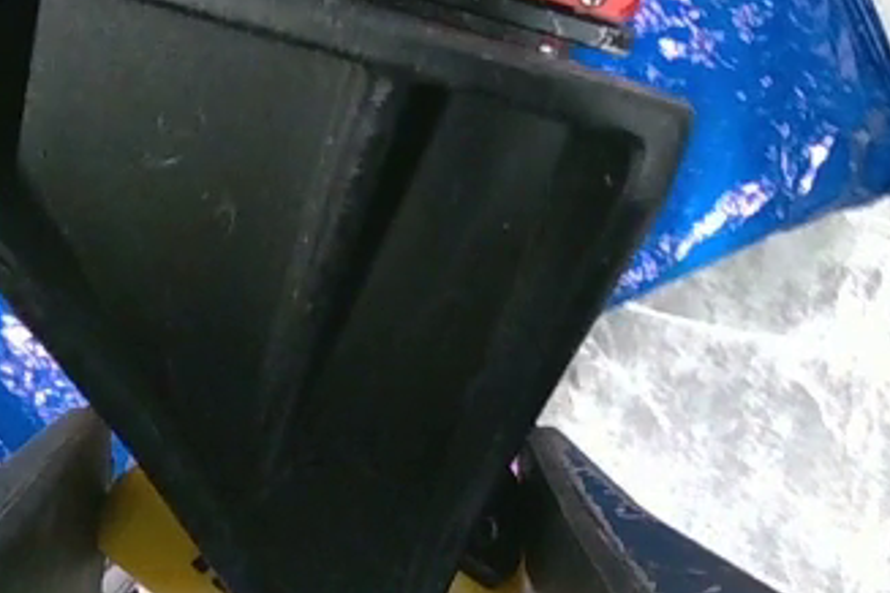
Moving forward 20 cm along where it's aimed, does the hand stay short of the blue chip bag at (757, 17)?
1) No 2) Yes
1
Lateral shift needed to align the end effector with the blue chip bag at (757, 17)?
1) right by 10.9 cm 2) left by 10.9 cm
1
